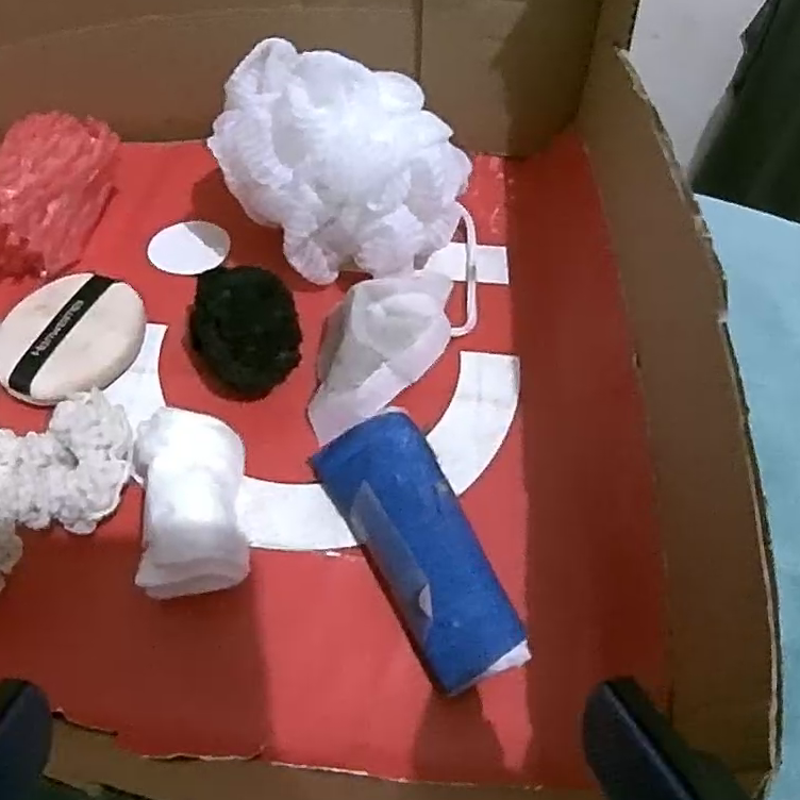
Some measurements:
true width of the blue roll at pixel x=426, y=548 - 28mm.
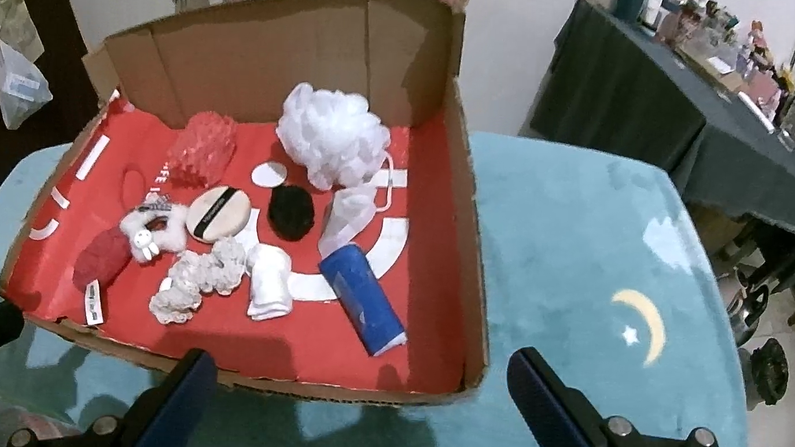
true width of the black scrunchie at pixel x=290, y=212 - 35mm.
